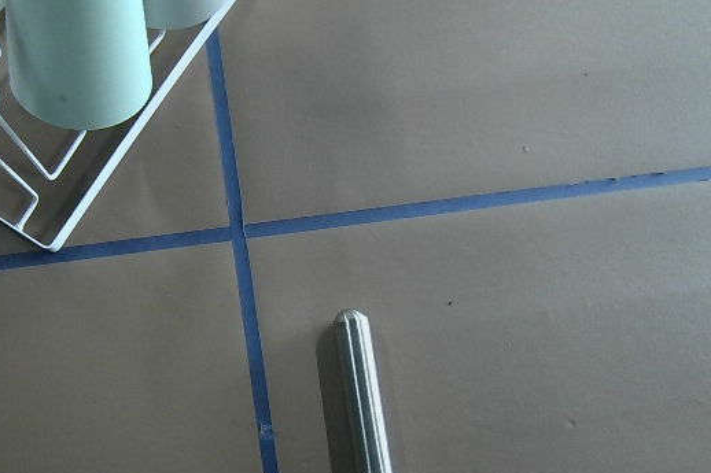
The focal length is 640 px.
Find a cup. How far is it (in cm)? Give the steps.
Pixel: (81, 77)
Opposite edges: (8, 59), (148, 59)
Apparent span = 148 - 8 = 140 px
Real span: about 6.9 cm
Distance from the camera = focal length * real span / apparent span = 640 * 6.9 / 140 = 31.5 cm
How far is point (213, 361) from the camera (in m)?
0.423
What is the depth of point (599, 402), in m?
0.431
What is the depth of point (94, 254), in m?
0.425
